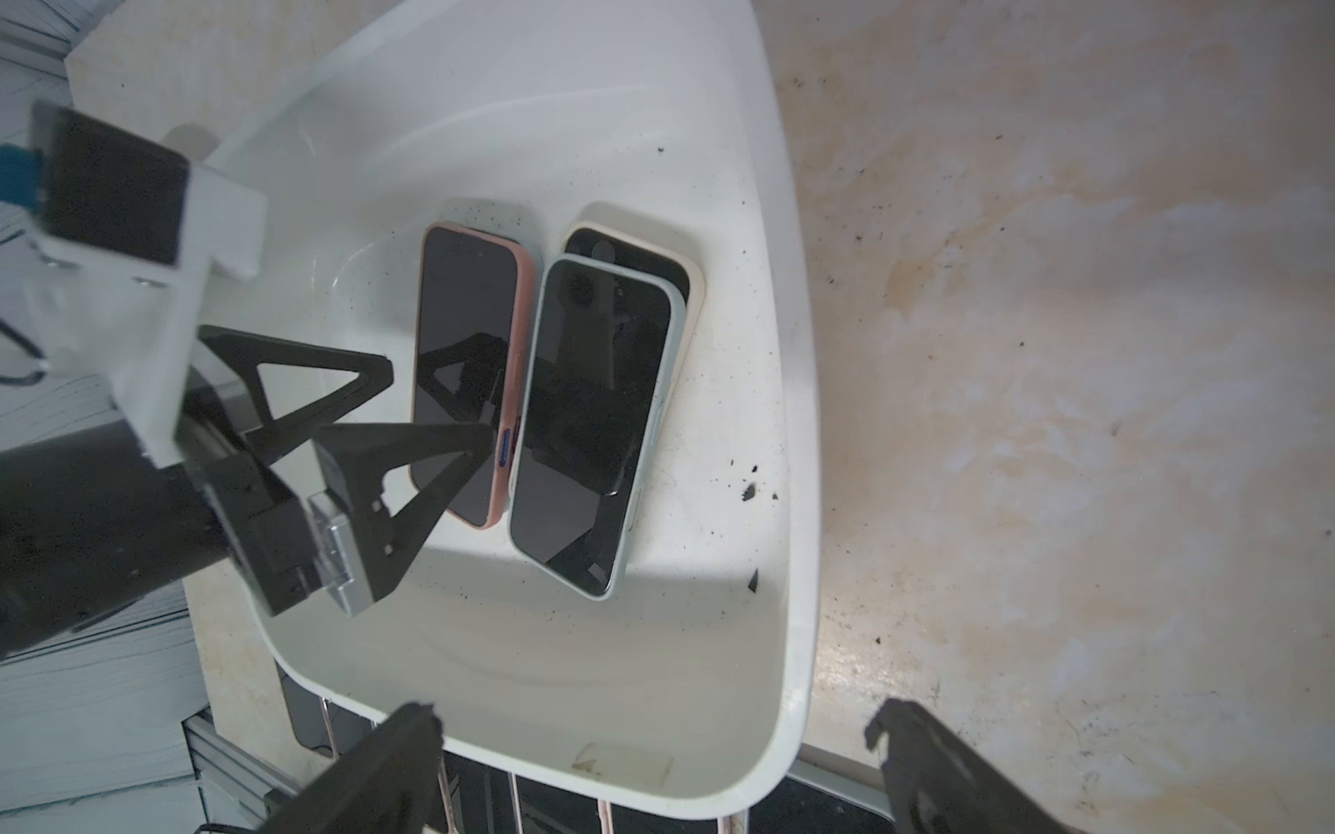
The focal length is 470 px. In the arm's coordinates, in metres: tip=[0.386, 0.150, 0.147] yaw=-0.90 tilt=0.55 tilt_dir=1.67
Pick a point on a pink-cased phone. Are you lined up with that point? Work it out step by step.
Pink-cased phone: pixel (461, 253)
Spot straight below the gripper: (797, 511)
Gap right in the image ≈ -0.171 m
Gap up in the image ≈ 0.111 m
Image right, in the arm's axes = (cos(yaw), sin(yaw)) = (cos(-0.90), sin(-0.90)) = (0.622, -0.783)
Image up, in the arm's axes = (-sin(yaw), cos(yaw)) = (0.783, 0.622)
Move = gap right * image right + gap up * image up = -0.171 * (0.622, -0.783) + 0.111 * (0.783, 0.622) = (-0.019, 0.203) m
Target = tip + move = (0.386, 0.150) + (-0.019, 0.203) = (0.367, 0.353) m
Length of the move = sqrt((-0.019)^2 + 0.203^2) = 0.204 m
Lined up (within 0.02 m)? 0.204 >= 0.02, so no
